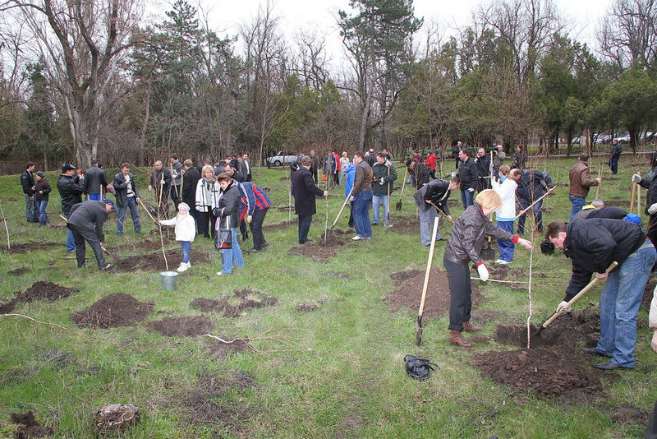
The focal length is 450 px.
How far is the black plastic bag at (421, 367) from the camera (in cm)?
456.6
